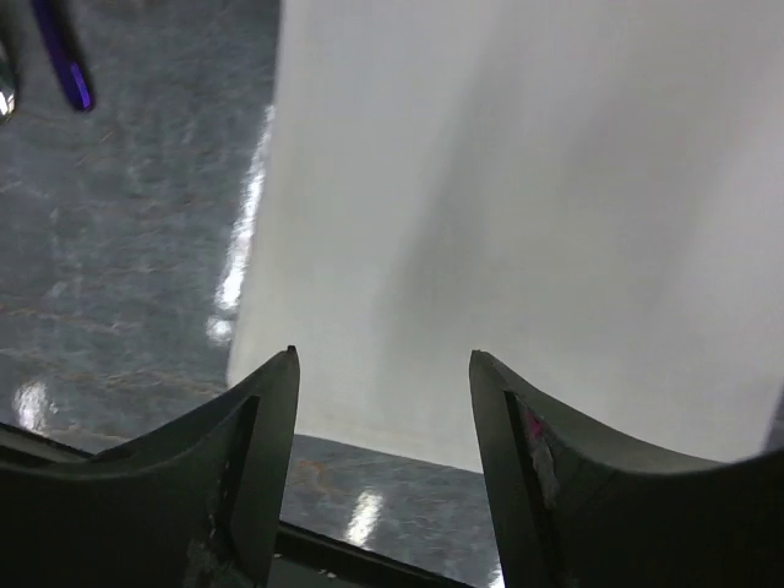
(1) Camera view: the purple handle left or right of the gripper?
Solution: left
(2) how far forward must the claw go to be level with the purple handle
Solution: about 13.0 cm
